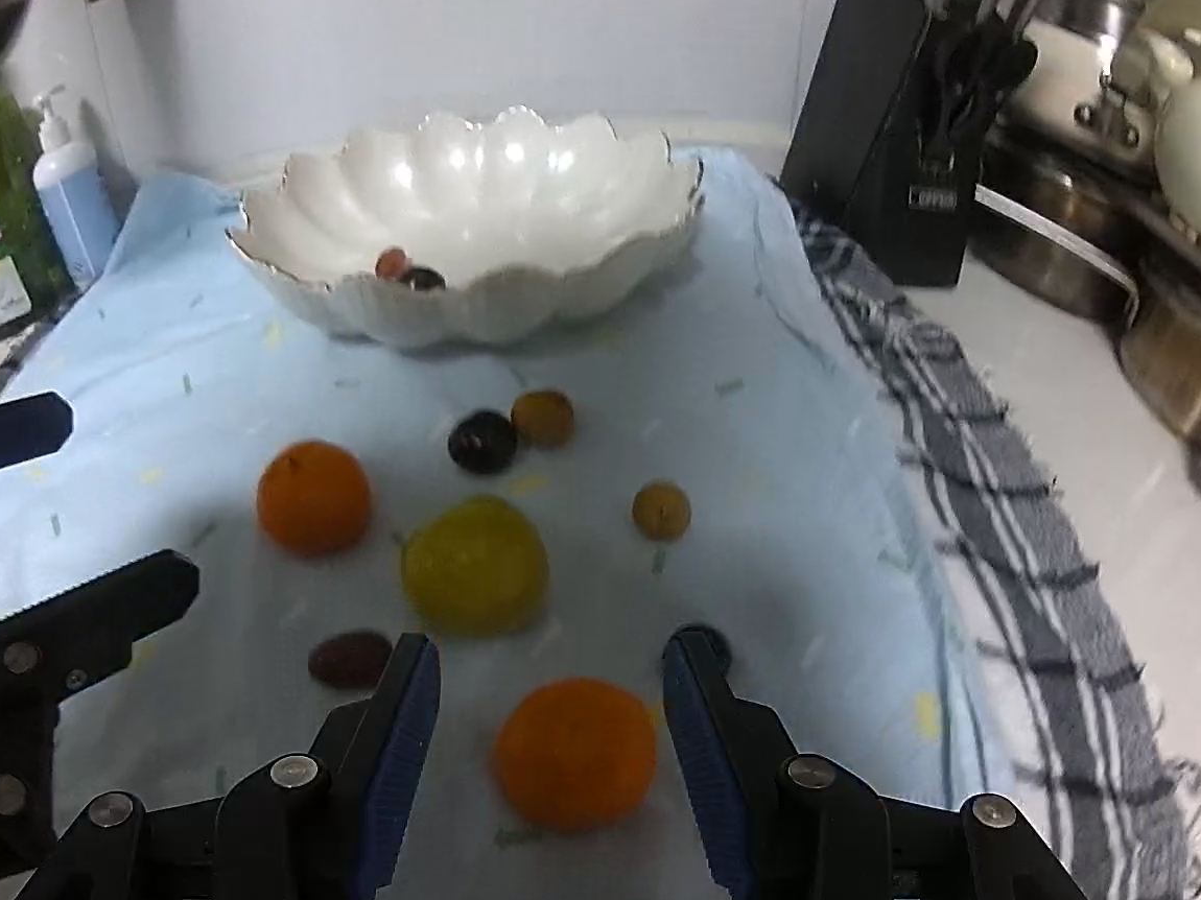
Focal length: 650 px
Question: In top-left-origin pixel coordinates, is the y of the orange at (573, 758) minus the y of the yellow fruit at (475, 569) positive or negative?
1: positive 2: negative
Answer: 1

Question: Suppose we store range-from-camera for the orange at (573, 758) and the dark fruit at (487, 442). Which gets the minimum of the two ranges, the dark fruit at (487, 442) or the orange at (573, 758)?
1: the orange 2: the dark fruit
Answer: 1

